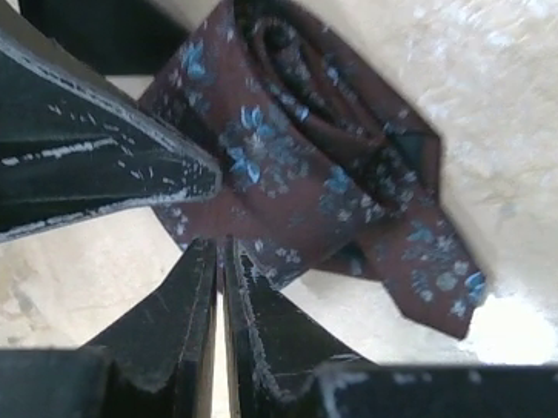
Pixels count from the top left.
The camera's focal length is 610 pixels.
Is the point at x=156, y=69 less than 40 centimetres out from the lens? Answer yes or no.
Yes

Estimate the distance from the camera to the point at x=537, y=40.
About 20.4 centimetres

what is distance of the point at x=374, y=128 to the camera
About 21.7 centimetres

